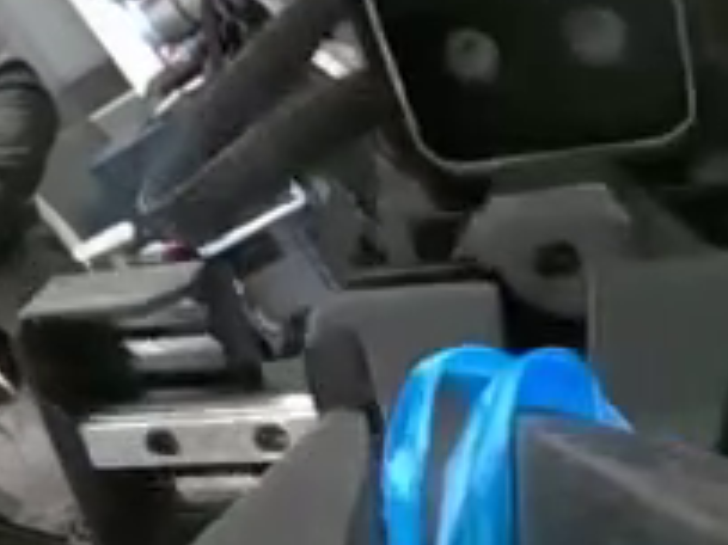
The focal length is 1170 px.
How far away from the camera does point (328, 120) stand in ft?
0.68

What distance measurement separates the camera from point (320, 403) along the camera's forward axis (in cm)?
16.7

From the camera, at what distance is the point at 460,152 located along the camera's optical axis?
0.611 feet

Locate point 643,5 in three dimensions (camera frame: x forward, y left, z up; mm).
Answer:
(163, -39, 37)

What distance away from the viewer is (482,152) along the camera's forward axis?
0.609 feet

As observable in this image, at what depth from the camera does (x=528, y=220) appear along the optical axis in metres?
0.17

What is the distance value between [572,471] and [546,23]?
0.09m

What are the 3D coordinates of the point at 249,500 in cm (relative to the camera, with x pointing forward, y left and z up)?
(8.4, 0.8, -1.6)

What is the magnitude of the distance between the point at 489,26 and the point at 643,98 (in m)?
0.03

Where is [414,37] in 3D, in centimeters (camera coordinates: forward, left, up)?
(17.2, -0.7, 3.5)

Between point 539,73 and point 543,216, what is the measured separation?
0.02 m

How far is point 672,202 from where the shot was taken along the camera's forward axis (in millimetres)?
178

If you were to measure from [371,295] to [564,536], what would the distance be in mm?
79

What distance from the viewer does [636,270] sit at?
154 mm

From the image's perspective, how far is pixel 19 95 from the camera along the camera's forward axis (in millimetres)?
1228

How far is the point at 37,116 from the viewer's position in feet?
4.05
